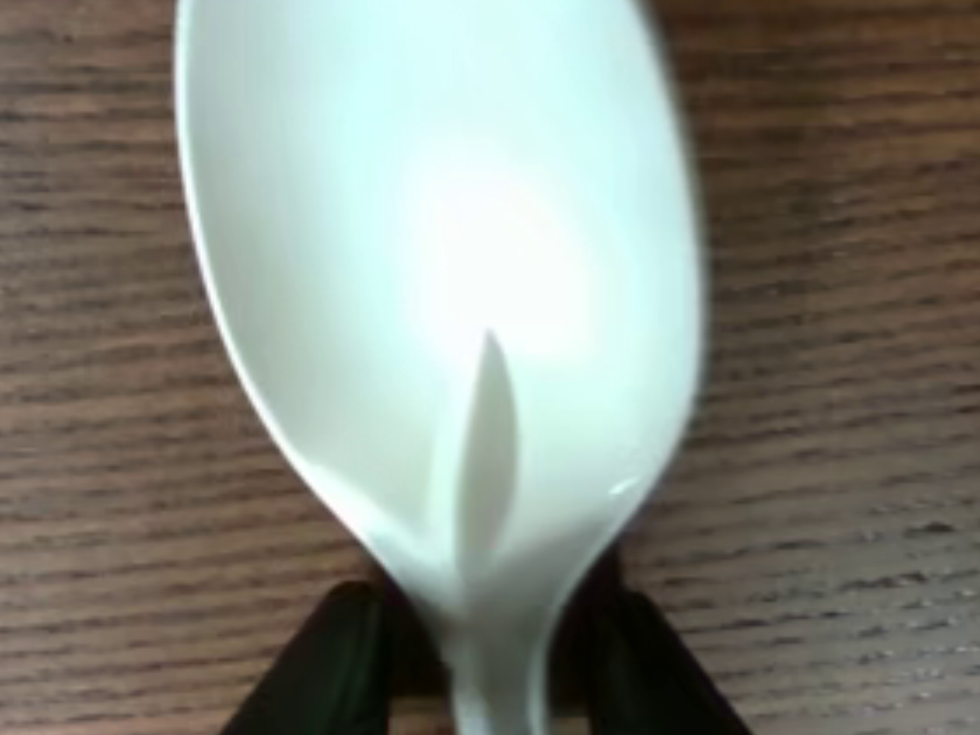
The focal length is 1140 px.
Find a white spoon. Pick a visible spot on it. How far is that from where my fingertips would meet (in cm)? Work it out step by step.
Where the fingertips would meet: pixel (483, 640), depth ≈ 9.5 cm
White spoon: pixel (432, 138), depth ≈ 8.4 cm
Ahead = object depth - fingertip depth = 8.4 - 9.5 = -1.1 cm
Right of the fingertips ≈ -0.4 cm
Down from the fingertips ≈ -4.1 cm
Total distance = √(ahead² + right² + down²) = √((-1.1)² + (-0.4)² + (-4.1)²) = 4.3 cm
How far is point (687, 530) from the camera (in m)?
0.096
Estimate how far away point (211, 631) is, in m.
0.097
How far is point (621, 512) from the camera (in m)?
0.090
